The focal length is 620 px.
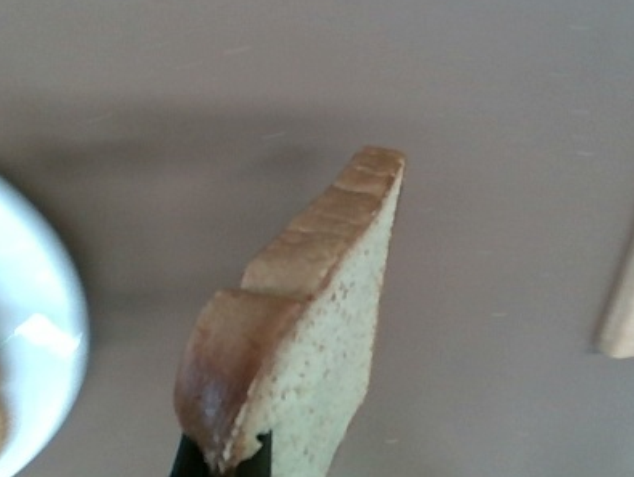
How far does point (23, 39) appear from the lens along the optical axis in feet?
0.896

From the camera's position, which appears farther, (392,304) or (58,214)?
(392,304)

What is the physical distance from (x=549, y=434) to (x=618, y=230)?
0.636ft

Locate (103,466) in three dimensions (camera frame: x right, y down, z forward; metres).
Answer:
(-0.136, 0.145, 0.386)

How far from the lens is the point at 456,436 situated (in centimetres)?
50.9

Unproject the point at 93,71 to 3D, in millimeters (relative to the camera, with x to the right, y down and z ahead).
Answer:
(-107, -80, 290)

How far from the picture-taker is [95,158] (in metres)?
0.307

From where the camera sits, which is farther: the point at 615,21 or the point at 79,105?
the point at 615,21

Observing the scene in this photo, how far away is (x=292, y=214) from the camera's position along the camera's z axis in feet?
1.198

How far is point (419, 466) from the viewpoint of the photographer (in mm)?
507

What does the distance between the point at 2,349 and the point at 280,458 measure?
21.4 centimetres

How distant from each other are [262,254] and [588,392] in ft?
1.578

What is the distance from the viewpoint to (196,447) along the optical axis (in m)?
0.140

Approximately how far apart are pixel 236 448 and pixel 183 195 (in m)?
0.221

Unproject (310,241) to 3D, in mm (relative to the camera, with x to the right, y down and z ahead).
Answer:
(-2, 1, 168)

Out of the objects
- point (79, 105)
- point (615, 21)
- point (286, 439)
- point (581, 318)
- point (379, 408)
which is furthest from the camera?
point (581, 318)

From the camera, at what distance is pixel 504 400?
0.514m

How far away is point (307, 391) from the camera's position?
0.544ft

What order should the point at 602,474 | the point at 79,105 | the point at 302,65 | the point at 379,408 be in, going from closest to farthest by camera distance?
1. the point at 79,105
2. the point at 302,65
3. the point at 379,408
4. the point at 602,474

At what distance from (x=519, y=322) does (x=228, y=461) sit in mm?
390

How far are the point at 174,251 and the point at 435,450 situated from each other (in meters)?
0.288

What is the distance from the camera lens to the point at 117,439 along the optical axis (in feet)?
1.251

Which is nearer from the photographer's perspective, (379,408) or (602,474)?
(379,408)
